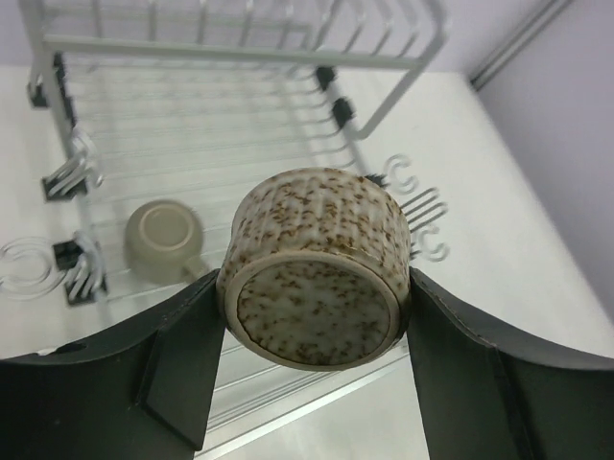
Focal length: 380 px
From the image, the width of the speckled beige mug seen at (314, 277) is estimated at 59 millimetres.
Along the camera's viewing axis, the dish rack is 471 millimetres out.
